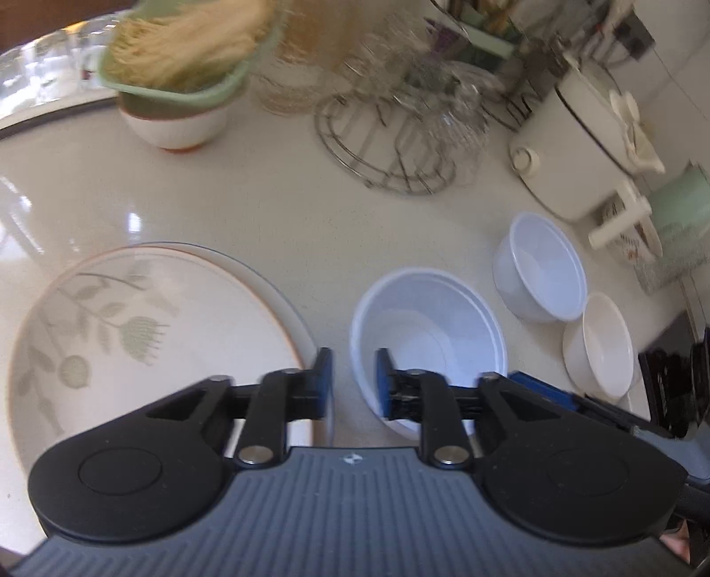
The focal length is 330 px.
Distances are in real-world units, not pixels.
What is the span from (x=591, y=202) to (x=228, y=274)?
1.502 ft

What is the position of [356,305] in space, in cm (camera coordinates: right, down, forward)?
(0.2, 2.0, 25.4)

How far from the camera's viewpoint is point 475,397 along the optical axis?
9.3 centimetres

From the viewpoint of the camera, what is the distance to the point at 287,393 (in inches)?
3.60

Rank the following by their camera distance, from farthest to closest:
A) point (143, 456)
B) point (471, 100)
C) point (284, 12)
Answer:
point (471, 100)
point (284, 12)
point (143, 456)

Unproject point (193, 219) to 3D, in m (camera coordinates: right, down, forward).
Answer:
(-0.128, -0.048, 0.240)

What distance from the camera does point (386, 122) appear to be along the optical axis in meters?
0.363

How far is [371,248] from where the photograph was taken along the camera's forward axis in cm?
28.1

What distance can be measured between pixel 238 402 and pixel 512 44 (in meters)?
0.522

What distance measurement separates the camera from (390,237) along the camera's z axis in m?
0.293

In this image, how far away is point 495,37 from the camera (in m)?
0.333

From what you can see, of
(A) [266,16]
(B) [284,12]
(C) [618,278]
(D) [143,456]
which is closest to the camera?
(D) [143,456]

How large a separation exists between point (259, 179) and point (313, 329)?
14.1 cm

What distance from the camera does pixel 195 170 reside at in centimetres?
25.9

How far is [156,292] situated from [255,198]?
0.124 m

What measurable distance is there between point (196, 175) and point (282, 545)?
286mm

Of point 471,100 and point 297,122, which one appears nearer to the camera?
point 471,100

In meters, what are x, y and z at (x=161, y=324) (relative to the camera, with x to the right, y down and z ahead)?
(-0.118, 0.028, 0.178)

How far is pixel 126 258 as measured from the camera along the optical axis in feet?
0.543

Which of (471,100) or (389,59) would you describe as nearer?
(471,100)

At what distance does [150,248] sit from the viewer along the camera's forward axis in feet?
0.560

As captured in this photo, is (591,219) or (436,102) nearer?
(436,102)

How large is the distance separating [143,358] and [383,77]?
13.01 inches
